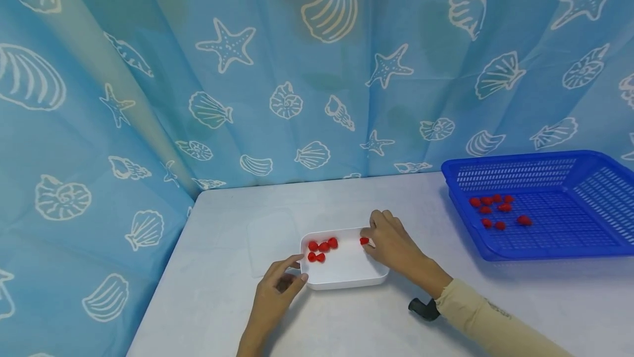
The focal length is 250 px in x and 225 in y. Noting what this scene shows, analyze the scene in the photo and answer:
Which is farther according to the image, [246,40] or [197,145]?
[197,145]

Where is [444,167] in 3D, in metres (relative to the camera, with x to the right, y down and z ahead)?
(0.304, -0.029, 0.560)

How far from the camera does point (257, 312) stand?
1.368 feet

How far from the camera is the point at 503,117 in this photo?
1.886ft

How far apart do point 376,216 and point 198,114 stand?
455mm

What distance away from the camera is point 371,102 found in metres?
0.54

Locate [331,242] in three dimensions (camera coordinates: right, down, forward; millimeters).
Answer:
(45, 155, 546)

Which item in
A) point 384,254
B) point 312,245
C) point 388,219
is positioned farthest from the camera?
point 312,245

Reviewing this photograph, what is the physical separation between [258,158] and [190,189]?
0.26m

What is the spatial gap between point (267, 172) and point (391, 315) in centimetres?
46.6

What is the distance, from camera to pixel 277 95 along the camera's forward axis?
1.706ft

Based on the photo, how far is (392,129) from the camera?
60.1cm

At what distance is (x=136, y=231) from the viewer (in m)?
0.53

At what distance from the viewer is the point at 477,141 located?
0.62 metres

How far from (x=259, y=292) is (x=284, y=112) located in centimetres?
40.6

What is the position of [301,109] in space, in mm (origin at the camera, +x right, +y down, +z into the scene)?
(-22, -173, 554)

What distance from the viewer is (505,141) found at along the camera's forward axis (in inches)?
24.59

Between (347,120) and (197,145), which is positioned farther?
(197,145)

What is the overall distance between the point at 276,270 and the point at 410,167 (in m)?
0.47

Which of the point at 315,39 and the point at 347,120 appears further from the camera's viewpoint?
the point at 347,120

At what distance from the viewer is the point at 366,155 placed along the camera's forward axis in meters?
0.65

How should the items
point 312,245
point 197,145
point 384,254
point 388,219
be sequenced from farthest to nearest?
1. point 197,145
2. point 312,245
3. point 388,219
4. point 384,254

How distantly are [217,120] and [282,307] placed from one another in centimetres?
44.3
